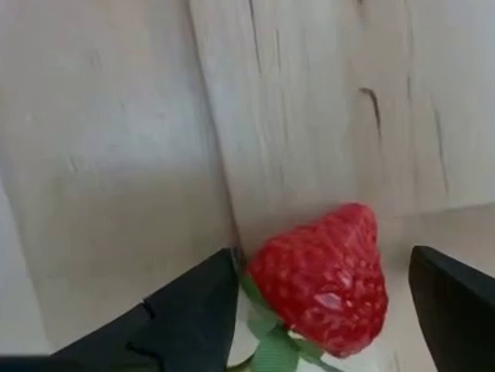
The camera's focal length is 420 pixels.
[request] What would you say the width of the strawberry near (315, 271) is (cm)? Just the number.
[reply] 2.7
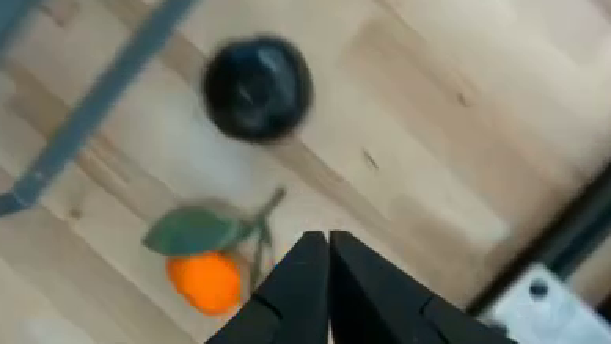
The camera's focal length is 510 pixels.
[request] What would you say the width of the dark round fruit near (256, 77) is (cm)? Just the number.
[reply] 5.2
